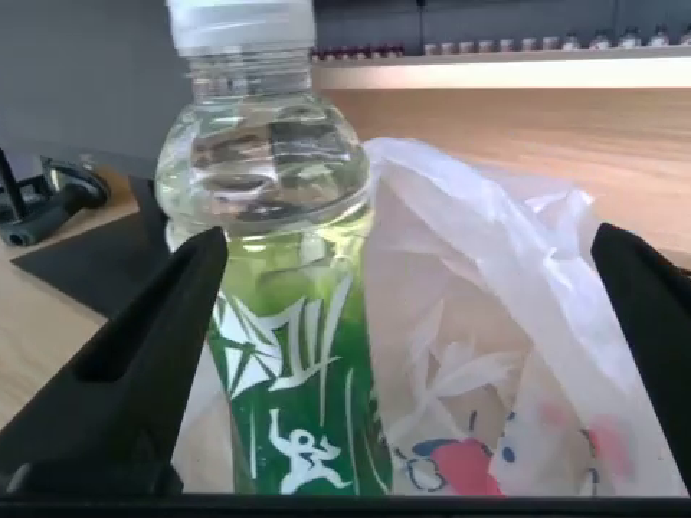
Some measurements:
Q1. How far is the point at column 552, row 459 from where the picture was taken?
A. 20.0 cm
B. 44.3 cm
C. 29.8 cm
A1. A

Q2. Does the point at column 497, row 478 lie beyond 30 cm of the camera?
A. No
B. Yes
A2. A

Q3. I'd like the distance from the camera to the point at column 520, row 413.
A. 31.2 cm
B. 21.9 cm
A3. B

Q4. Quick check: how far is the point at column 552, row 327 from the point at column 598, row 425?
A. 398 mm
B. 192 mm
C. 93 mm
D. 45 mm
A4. D

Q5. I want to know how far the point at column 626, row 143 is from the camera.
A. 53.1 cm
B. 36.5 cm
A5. B

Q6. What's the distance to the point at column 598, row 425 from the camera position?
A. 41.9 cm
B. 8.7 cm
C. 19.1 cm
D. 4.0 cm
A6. C

